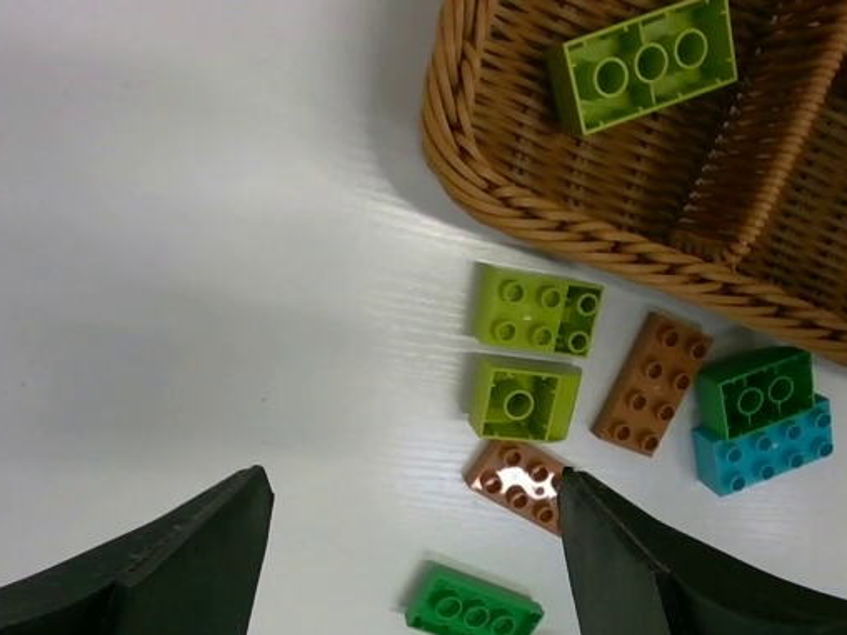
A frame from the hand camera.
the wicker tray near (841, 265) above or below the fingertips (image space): above
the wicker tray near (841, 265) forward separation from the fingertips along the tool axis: 6.4 inches
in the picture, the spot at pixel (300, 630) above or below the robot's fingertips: below
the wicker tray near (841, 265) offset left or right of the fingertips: 7.7 inches right
